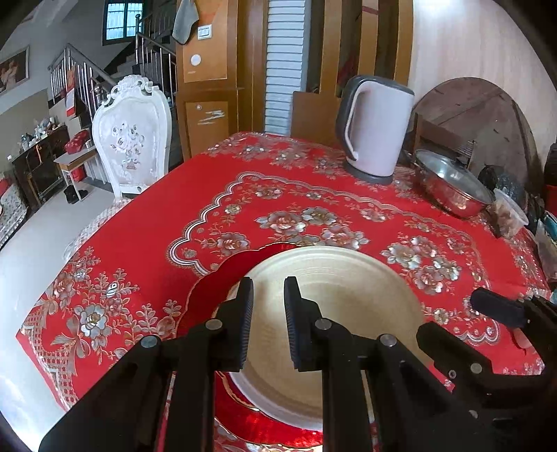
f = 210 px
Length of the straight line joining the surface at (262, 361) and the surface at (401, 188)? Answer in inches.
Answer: 19.9 inches
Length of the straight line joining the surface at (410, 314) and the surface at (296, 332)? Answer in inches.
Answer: 4.5 inches
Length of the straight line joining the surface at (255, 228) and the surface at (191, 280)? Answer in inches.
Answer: 4.9 inches
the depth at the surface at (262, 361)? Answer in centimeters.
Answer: 12.5 centimeters
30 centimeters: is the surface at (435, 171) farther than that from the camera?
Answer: yes
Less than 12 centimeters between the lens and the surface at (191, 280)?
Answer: no
